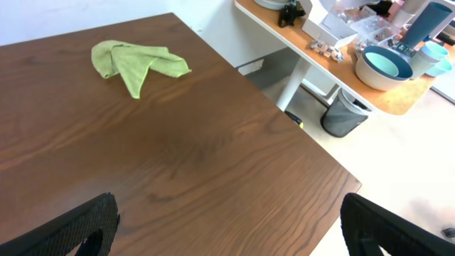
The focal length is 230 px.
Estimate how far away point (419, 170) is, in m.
1.748
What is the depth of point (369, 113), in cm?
154.2
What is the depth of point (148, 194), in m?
0.424
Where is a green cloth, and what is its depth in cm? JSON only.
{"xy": [126, 59], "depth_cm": 56.4}
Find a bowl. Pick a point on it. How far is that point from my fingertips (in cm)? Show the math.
Where the fingertips would meet: pixel (224, 211), depth ≈ 9.5 cm
Bowl: pixel (373, 77), depth ≈ 74.6 cm
Ahead = object depth - fingertip depth = 74.6 - 9.5 = 65.1 cm
Right of the fingertips ≈ 48.3 cm
Down from the fingertips ≈ -19.7 cm
Distance = √(ahead² + right² + down²) = √(65.1² + 48.3² + (-19.7)²) = 83.4 cm
